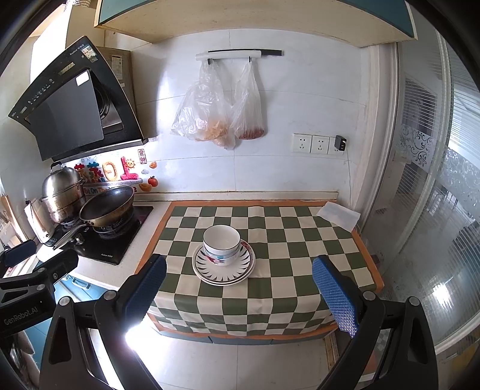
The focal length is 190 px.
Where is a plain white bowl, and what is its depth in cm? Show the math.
Pixel: (220, 238)
Edge pixels: (203, 238), (239, 241)
Apparent size = √((239 - 203)² + (241 - 238)²) = 36 px
Physical size ≈ 10.9 cm
Depth = focal length × physical size / apparent size = 190 × 10.9 / 36 = 57.5 cm
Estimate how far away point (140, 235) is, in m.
0.734
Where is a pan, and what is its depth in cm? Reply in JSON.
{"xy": [102, 210], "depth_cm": 76.9}
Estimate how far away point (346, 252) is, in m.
0.619
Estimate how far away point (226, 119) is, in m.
0.634
